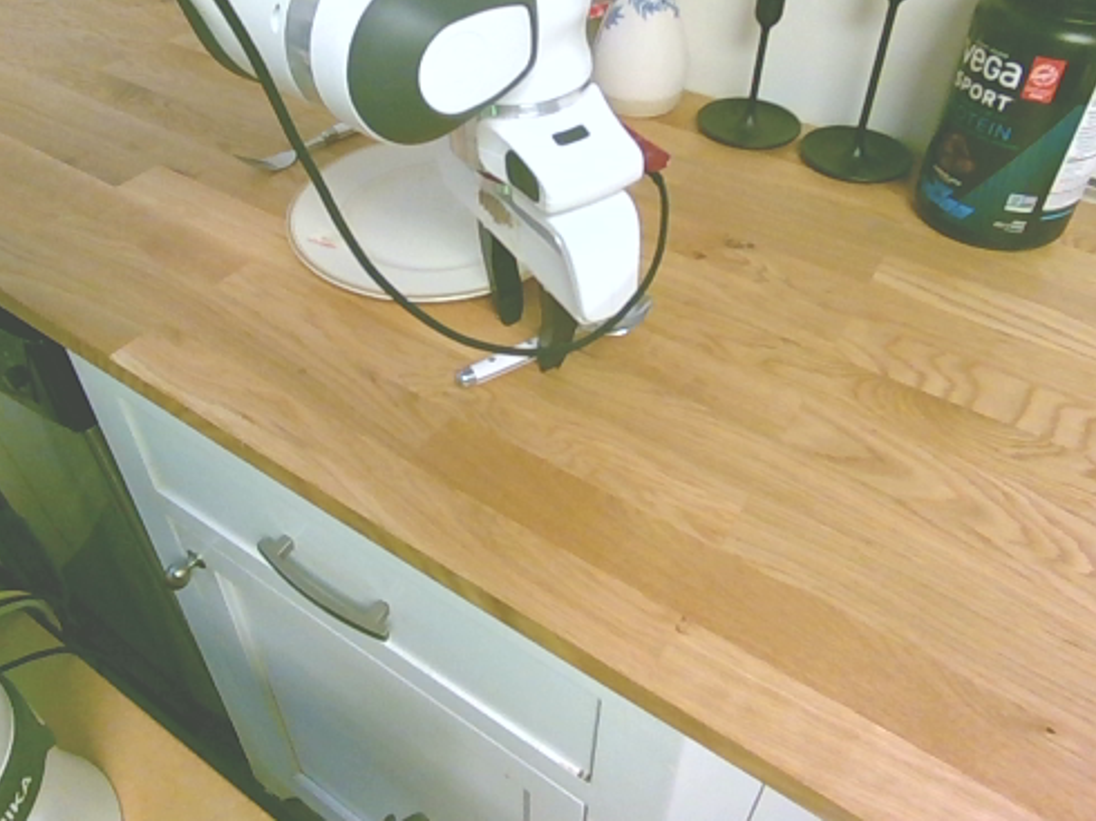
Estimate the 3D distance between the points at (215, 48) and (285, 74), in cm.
6.0
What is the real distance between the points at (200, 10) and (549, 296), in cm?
26.4
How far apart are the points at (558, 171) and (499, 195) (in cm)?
9.9
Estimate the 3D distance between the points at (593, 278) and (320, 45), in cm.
19.6
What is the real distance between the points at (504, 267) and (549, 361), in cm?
7.9
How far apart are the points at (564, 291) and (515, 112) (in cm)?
11.1
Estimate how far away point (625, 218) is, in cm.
49.5
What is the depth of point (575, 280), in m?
0.50
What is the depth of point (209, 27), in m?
0.45
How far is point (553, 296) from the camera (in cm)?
56.6
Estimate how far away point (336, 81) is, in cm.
40.1
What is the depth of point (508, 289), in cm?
66.0
